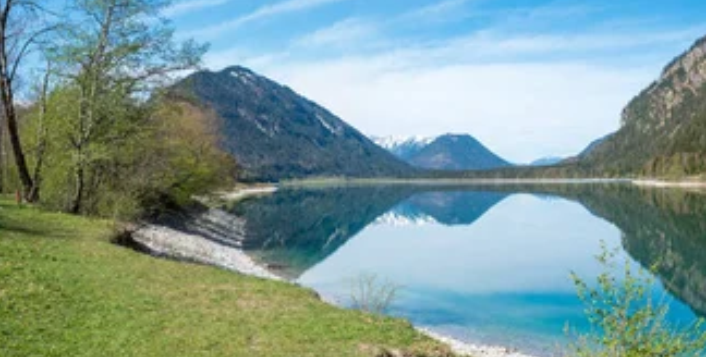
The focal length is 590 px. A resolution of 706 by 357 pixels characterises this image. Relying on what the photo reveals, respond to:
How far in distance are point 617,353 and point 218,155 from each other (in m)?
65.7

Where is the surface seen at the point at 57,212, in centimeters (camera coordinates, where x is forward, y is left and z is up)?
(3060, 1535, -179)

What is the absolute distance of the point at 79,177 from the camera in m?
31.8

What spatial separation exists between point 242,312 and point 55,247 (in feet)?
29.7

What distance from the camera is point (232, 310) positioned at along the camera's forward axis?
14.4 meters

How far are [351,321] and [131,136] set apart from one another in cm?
2245

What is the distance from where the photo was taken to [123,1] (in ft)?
96.1

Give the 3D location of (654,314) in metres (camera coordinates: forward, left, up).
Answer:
(10.92, -5.60, -2.54)

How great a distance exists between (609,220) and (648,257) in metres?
33.5

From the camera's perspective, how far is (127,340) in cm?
1124

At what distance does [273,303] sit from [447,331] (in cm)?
1144

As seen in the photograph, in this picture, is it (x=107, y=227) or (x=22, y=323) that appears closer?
(x=22, y=323)

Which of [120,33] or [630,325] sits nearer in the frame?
[630,325]

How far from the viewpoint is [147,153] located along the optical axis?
1486 inches

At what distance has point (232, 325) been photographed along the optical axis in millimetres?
13032

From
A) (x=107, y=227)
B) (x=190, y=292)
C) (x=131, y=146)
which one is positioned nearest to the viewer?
(x=190, y=292)

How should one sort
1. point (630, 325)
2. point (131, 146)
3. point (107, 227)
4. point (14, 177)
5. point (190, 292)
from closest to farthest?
point (630, 325)
point (190, 292)
point (107, 227)
point (131, 146)
point (14, 177)

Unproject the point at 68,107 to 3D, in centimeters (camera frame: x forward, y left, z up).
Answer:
(3109, 1490, 366)

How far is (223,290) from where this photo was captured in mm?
16591

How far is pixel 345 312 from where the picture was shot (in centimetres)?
1550

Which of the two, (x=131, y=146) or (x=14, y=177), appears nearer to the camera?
(x=131, y=146)

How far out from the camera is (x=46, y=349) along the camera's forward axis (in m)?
10.3

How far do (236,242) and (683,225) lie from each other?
48082mm
